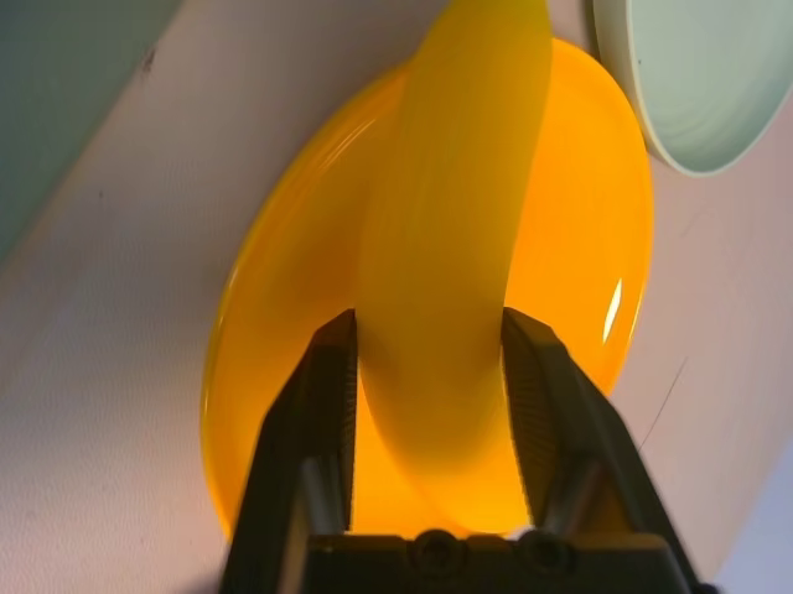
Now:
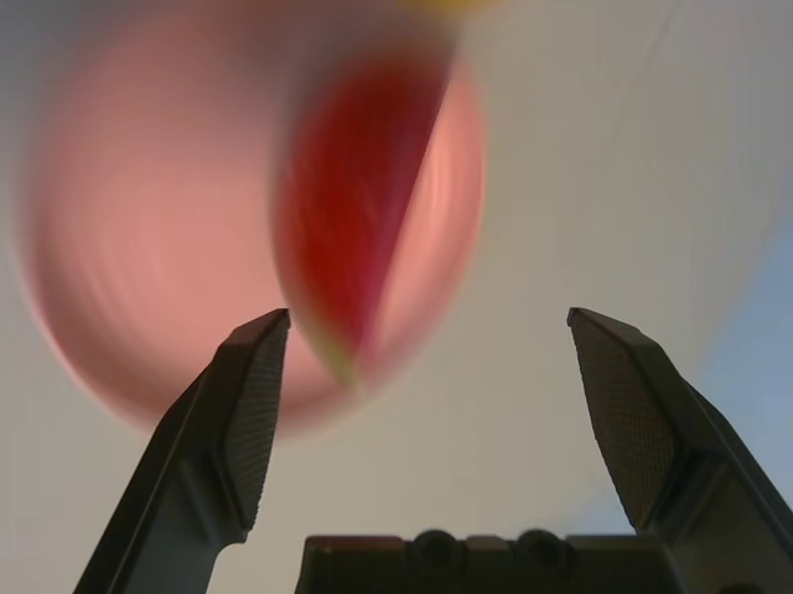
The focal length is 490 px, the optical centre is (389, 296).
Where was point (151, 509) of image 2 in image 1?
on the gripper
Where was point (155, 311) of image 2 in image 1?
out of view
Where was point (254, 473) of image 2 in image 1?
on the gripper
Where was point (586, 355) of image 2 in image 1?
on the gripper
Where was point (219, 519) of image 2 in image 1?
on the gripper
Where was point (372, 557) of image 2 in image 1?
on the gripper
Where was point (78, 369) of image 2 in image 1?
out of view
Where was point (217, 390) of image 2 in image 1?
on the gripper
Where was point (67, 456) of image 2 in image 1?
out of view
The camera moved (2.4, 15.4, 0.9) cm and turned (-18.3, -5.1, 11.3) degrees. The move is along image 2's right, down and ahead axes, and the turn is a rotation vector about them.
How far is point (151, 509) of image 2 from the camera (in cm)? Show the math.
Match in image 1: it moves with the camera, so can't triangulate
Depth by eye ≈ 6.9 cm
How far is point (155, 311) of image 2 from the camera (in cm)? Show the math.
Match in image 1: out of view, so can't triangulate
Depth by eye ≈ 19.1 cm
